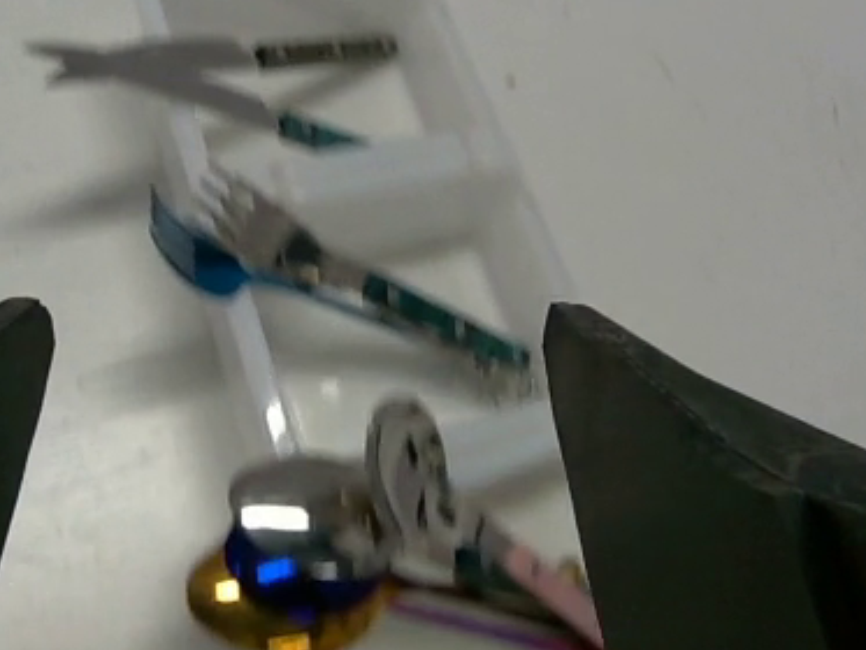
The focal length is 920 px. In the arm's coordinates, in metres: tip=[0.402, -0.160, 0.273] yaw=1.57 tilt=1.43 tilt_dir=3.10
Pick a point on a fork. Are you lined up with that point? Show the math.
Fork: at (254, 224)
Going straight down, the gripper lands at: (139, 576)
Error right in the image ~ 0.020 m
Error up in the image ~ 0.108 m
Image right, in the arm's axes = (cos(yaw), sin(yaw)) = (cos(1.57), sin(1.57)) = (0.001, 1.000)
Image up, in the arm's axes = (-sin(yaw), cos(yaw)) = (-1.000, 0.001)
Move = error right * image right + error up * image up = 0.020 * (0.001, 1.000) + 0.108 * (-1.000, 0.001) = (-0.108, 0.020) m
Goal = tip + move = (0.402, -0.160) + (-0.108, 0.020) = (0.294, -0.140) m
Distance to move = sqrt((-0.108)**2 + 0.020**2) = 0.110 m
Lined up (within 0.02 m)? 0.110 >= 0.02, so no
